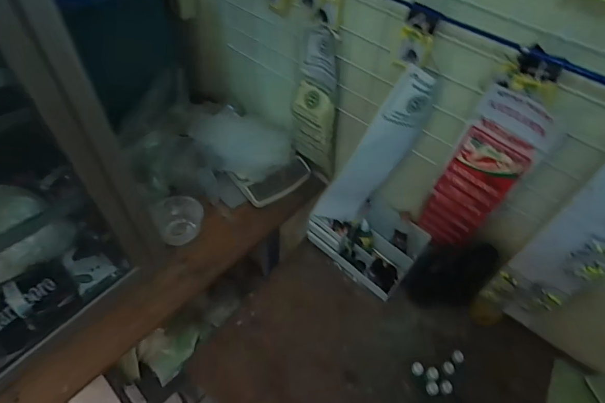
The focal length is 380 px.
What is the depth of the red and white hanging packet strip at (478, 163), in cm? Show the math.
Endpoints: (530, 97), (450, 242)
True size ≈ 28.3 cm
Size in the image = √((530 - 450)² + (242 - 97)²) = 166 px
Depth = focal length × true size / size in the image = 380 × 28.3 / 166 = 64.8 cm
